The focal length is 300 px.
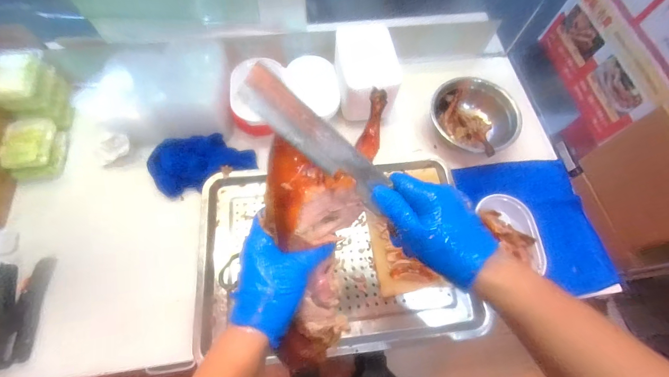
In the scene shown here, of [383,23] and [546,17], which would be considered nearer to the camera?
[383,23]

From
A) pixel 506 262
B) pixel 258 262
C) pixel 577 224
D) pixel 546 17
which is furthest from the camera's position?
pixel 546 17

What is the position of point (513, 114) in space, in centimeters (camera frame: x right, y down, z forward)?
(37.9, -15.7, 63.4)

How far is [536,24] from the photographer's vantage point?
1.507 meters

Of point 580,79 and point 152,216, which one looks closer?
point 152,216

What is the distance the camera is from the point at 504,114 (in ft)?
2.106

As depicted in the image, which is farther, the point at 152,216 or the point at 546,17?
the point at 546,17

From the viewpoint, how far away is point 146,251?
24.01 inches

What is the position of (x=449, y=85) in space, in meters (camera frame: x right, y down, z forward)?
(0.254, -0.227, 0.659)

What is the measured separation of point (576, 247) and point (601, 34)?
115.8 centimetres

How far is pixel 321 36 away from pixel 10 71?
1.991 feet

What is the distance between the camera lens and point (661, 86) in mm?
1044

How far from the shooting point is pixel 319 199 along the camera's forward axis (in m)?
0.277

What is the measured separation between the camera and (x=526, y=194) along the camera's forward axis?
62.4 centimetres

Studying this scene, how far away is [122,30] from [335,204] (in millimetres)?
607

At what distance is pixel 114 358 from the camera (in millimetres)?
550

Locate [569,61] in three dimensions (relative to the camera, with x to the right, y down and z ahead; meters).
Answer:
(1.079, -0.580, 1.374)

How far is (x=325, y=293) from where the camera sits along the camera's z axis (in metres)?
0.312

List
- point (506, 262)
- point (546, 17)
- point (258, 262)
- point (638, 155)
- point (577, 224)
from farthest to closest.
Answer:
point (546, 17)
point (638, 155)
point (577, 224)
point (258, 262)
point (506, 262)

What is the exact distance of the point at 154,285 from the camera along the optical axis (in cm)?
59.9

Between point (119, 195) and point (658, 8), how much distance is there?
1.772m

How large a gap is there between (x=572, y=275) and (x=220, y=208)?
67.8 centimetres

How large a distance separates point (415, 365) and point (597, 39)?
1521 mm
